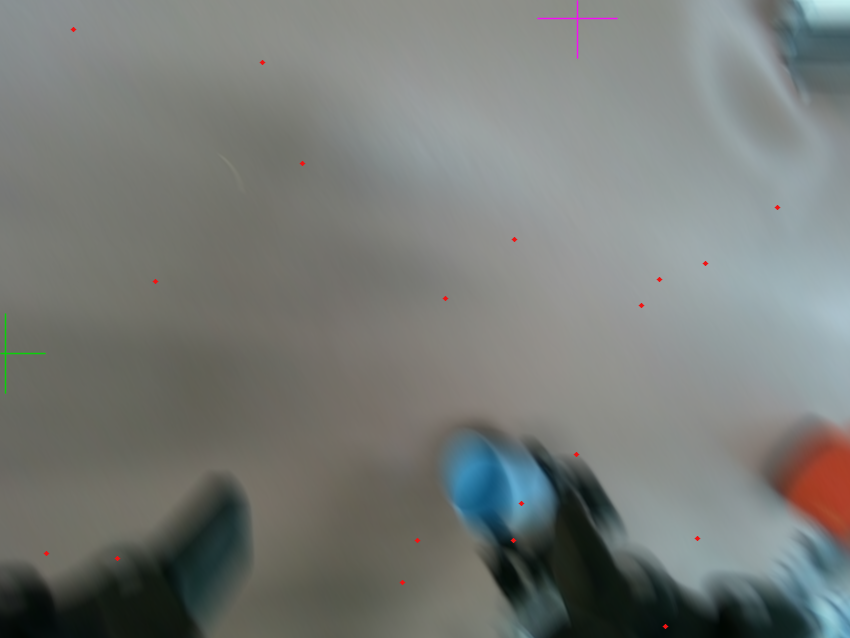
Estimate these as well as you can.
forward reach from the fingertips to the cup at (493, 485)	35.6 centimeters
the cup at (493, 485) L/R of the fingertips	right
